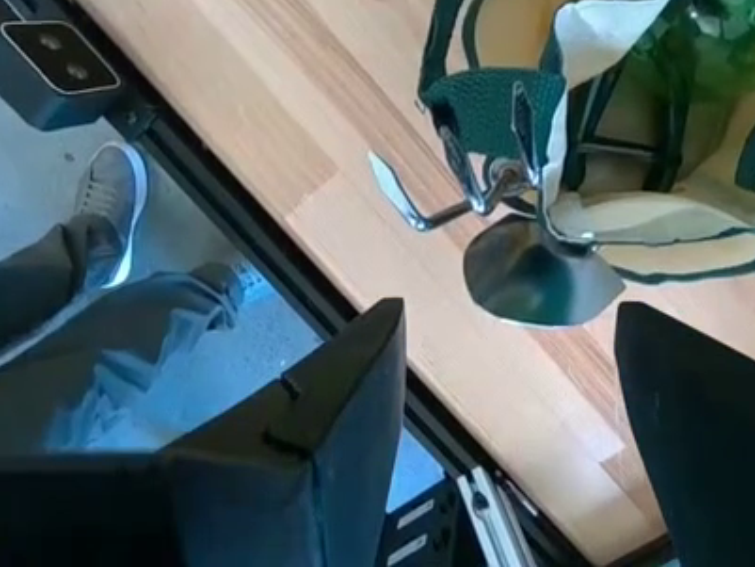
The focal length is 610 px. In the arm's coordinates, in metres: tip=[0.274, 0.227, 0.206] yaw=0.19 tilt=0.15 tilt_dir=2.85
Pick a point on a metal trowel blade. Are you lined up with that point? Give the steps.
Metal trowel blade: at (541, 274)
Where the gripper would land: (530, 218)
Error right in the image ≈ 0.003 m
Error up in the image ≈ -0.014 m
Image right, in the arm's axes = (cos(yaw), sin(yaw)) = (cos(0.19), sin(0.19)) = (0.982, 0.189)
Image up, in the arm's axes = (-sin(yaw), cos(yaw)) = (-0.189, 0.982)
Move = error right × image right + error up × image up = 0.003 × (0.982, 0.189) + (-0.014) × (-0.189, 0.982) = (0.006, -0.013) m
Target = tip + move = (0.274, 0.227) + (0.006, -0.013) = (0.280, 0.214) m
Length of the move = √(0.006² + (-0.013)²) = 0.014 m
Lined up (within 0.02 m)? 0.014 < 0.02, so yes
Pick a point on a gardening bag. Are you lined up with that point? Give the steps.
Gardening bag: at (671, 238)
Where the gripper would land: (530, 218)
Error right in the image ≈ 0.043 m
Error up in the image ≈ -0.008 m
Image right, in the arm's axes = (cos(yaw), sin(yaw)) = (cos(0.19), sin(0.19)) = (0.982, 0.189)
Image up, in the arm's axes = (-sin(yaw), cos(yaw)) = (-0.189, 0.982)
Move = error right × image right + error up × image up = 0.043 × (0.982, 0.189) + (-0.008) × (-0.189, 0.982) = (0.044, 0.000) m
Target = tip + move = (0.274, 0.227) + (0.044, 0.000) = (0.318, 0.227) m
Length of the move = √(0.044² + 0.000²) = 0.044 m
Lined up (within 0.02 m)? 0.044 ≥ 0.02, so no
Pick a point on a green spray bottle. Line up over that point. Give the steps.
Green spray bottle: at (746, 2)
Where the gripper would land: (530, 218)
Error right in the image ≈ 0.069 m
Error up in the image ≈ 0.062 m
Image right, in the arm's axes = (cos(yaw), sin(yaw)) = (cos(0.19), sin(0.19)) = (0.982, 0.189)
Image up, in the arm's axes = (-sin(yaw), cos(yaw)) = (-0.189, 0.982)
Move = error right × image right + error up × image up = 0.069 × (0.982, 0.189) + 0.062 × (-0.189, 0.982) = (0.056, 0.074) m
Target = tip + move = (0.274, 0.227) + (0.056, 0.074) = (0.330, 0.301) m
Length of the move = √(0.056² + 0.074²) = 0.093 m
Already lined up (within 0.02 m)? 0.093 ≥ 0.02, so no
